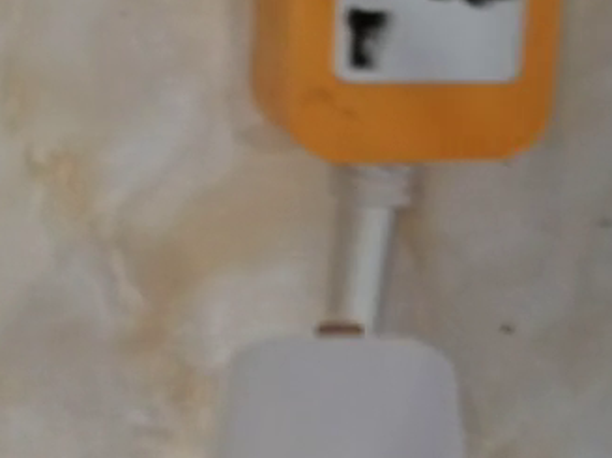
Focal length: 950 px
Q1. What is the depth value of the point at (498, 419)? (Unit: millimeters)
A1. 222 millimeters

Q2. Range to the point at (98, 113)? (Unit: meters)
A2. 0.178 meters

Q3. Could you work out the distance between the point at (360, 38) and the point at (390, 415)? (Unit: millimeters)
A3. 82 millimeters

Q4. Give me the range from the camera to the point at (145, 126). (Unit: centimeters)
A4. 18.1 centimeters

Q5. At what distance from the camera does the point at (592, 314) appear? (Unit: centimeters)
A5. 22.1 centimeters

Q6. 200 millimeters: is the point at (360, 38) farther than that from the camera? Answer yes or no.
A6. no

